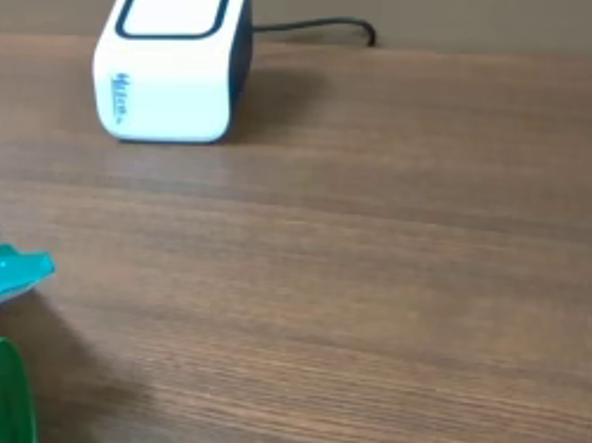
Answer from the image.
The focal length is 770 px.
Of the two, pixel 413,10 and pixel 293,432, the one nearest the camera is pixel 293,432.
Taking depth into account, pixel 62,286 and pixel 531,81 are 13.5 inches apart.
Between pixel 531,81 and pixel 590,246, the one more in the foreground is pixel 590,246.
